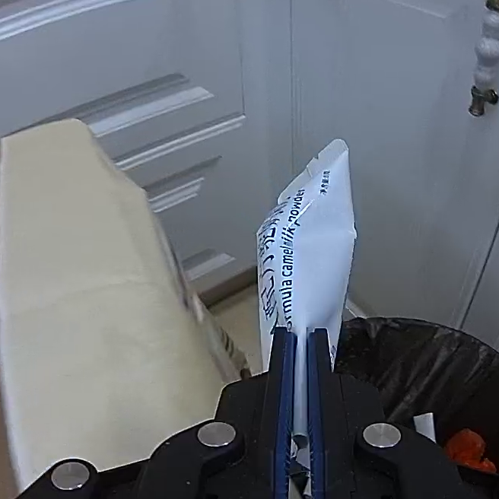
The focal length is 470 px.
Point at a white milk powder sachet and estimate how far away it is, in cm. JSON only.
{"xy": [306, 239], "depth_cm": 15.1}
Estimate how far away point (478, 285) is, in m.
0.494
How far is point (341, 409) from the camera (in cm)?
9.2
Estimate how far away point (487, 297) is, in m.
0.488
